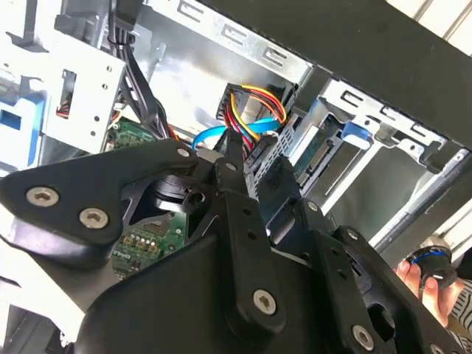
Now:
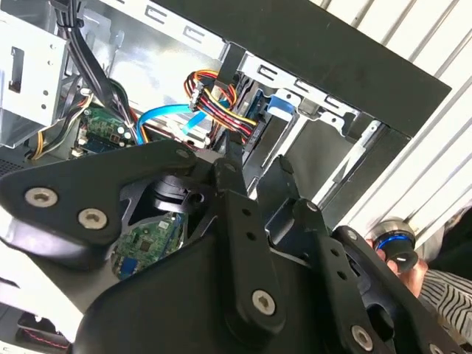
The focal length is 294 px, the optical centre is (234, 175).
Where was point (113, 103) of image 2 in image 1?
[152, 121]
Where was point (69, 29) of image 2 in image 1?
[121, 47]
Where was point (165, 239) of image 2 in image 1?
hidden
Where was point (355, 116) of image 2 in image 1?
[440, 144]
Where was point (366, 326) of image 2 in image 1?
on the gripper
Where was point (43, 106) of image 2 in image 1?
[93, 133]
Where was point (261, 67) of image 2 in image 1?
[346, 93]
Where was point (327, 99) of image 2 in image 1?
[413, 127]
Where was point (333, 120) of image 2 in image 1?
[412, 147]
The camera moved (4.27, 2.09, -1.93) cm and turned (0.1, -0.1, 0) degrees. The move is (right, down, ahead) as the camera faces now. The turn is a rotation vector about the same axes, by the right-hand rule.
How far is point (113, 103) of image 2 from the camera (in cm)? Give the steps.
Same point in image 1: (152, 121)
Lens distortion: small
With the camera's turn undone = (152, 121) rotated by (-0.1, 0.1, 0) degrees = (153, 122)
Shift in x = 153 - 113 = 40 px
Pixels from centre = 153 - 234 = -81 px
Depth = (focal length * move right - pixels from centre * move ahead) / shift = (294 * 4.27 - (-81) * (-1.93)) / 40 = (1255.38 - 156.33) / 40 = 1099.05 / 40 = 27.5 cm
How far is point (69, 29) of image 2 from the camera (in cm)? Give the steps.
Same point in image 1: (121, 47)
Lens distortion: small
With the camera's turn undone = (121, 47) rotated by (-0.1, 0.1, 0) degrees = (122, 48)
Shift in x = 122 - 69 = 53 px
Pixels from centre = 122 - 234 = -112 px
Depth = (focal length * move right - pixels from centre * move ahead) / shift = (294 * 4.27 - (-112) * (-1.93)) / 53 = (1255.38 - 216.16) / 53 = 1039.22 / 53 = 19.6 cm
